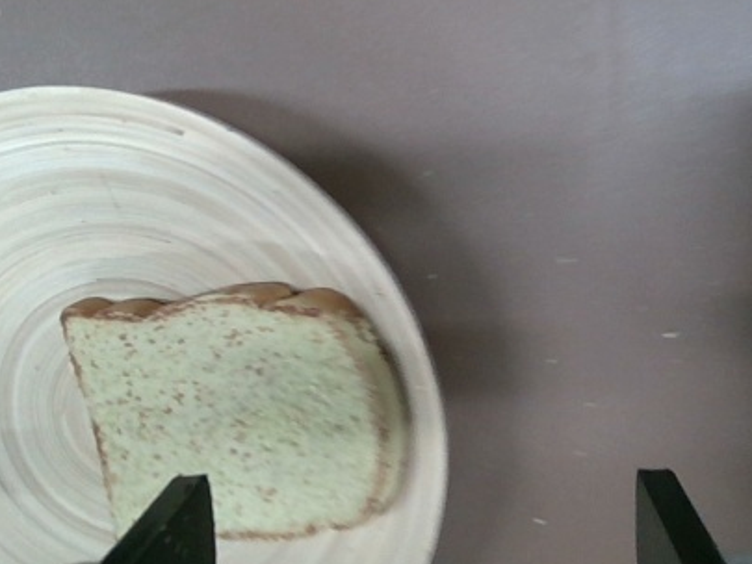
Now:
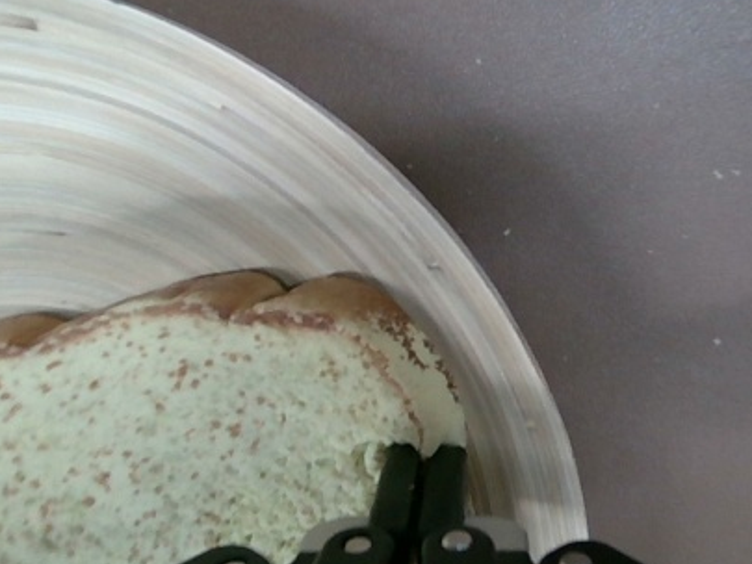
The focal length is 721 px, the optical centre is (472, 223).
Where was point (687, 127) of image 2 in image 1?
[546, 230]
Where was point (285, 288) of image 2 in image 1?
[294, 293]
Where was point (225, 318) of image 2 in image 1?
[260, 307]
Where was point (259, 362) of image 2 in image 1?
[277, 333]
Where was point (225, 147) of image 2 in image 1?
[274, 211]
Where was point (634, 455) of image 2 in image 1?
[492, 424]
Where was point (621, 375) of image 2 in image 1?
[489, 373]
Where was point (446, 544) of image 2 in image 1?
on the gripper
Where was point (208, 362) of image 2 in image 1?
[248, 331]
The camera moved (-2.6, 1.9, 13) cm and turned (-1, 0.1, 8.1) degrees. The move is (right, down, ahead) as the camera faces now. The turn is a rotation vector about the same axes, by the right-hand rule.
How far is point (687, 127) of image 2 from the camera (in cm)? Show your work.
In image 1: (546, 230)
Lens distortion: small
Corrected for the turn = (546, 230) rotated by (1, -0.1, -8.1) degrees = (544, 207)
Shift in x = 544 − 687 = -143 px
Pixels from centre = 544 − 472 = 72 px
Depth = (focal length × move right − pixels from centre × move ahead) ÷ shift = (721 × (-2.6) − 72 × 13) ÷ (-143) = (-1874.6 − 936) ÷ (-143) = -2810.6 ÷ (-143) = 19.7 cm
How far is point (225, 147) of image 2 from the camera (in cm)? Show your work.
In image 1: (274, 211)
Lens distortion: small
Corrected for the turn = (274, 211) rotated by (1, -0.1, -8.1) degrees = (272, 227)
Shift in y = 227 − 147 = 80 px
Pixels from centre = 227 − 223 = 4 px
Depth = (focal length × move down − pixels from centre × move ahead) ÷ shift = (721 × 1.9 − 4 × 13) ÷ 80 = (1369.9 − 52) ÷ 80 = 1317.9 ÷ 80 = 16.5 cm
